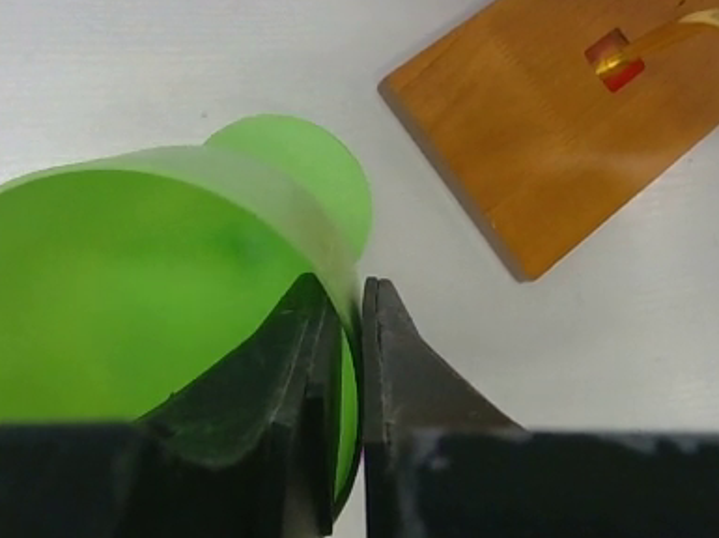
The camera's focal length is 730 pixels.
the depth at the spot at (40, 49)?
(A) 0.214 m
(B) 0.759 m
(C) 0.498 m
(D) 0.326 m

(D)

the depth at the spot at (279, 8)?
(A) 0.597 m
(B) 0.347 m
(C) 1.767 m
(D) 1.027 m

(B)

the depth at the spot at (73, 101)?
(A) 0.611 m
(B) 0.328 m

(B)

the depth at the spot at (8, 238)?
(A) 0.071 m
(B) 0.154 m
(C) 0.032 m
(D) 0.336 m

(B)

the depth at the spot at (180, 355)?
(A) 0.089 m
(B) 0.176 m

(B)

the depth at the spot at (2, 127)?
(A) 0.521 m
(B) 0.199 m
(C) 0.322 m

(C)

